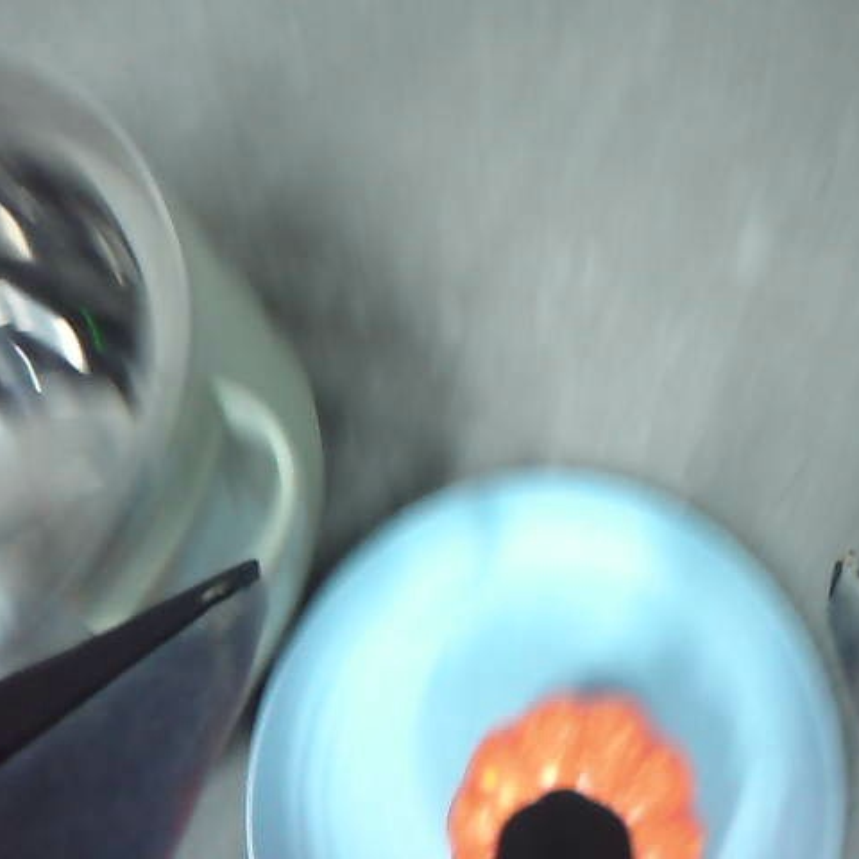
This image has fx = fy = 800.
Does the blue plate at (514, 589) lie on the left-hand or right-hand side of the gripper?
Left
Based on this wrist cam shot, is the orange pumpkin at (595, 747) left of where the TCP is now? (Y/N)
N
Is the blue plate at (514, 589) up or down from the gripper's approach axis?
Down
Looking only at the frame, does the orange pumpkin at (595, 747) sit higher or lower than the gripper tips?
Lower
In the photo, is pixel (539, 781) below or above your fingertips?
Below
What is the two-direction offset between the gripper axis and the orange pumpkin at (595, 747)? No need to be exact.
Right by 1 centimeter, down by 11 centimeters
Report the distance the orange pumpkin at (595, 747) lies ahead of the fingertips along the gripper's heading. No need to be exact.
Roughly 8 centimeters
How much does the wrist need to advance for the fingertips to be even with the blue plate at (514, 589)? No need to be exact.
Roughly 16 centimeters
